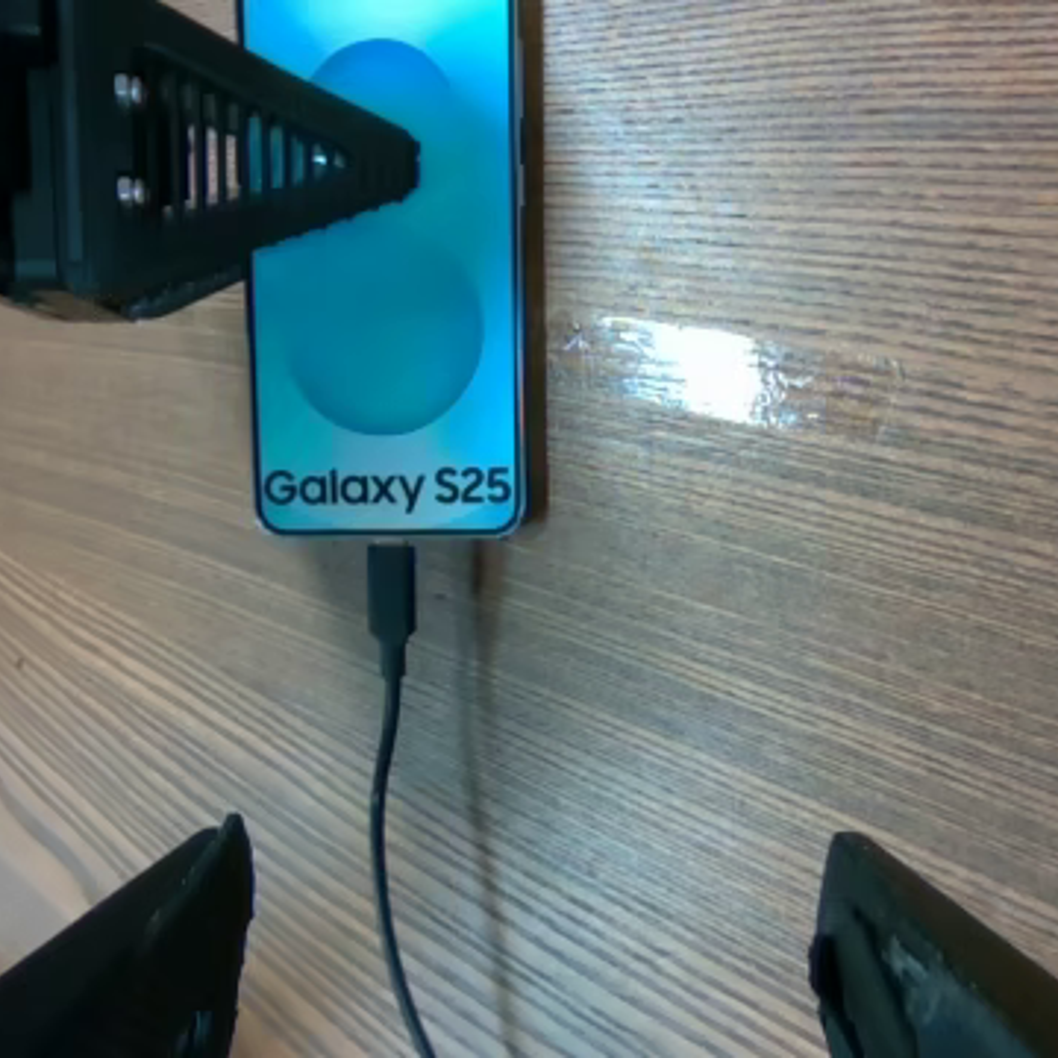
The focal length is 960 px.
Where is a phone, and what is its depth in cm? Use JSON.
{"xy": [383, 298], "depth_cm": 23.3}
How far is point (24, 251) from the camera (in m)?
0.197
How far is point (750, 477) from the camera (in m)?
0.203
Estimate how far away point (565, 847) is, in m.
0.240
